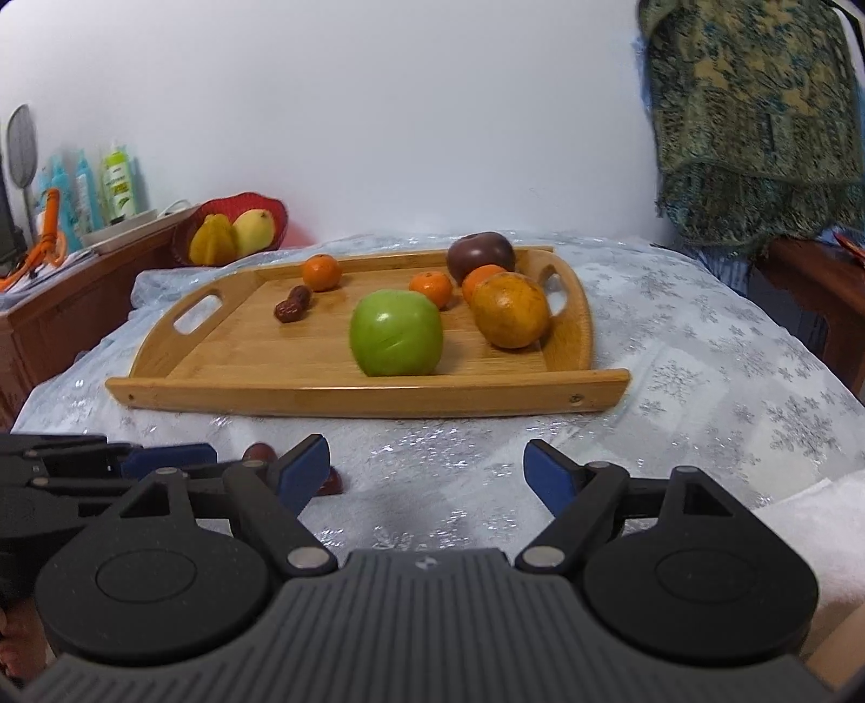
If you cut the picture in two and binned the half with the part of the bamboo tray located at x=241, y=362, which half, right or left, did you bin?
left

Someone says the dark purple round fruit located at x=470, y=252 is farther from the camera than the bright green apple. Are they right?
yes

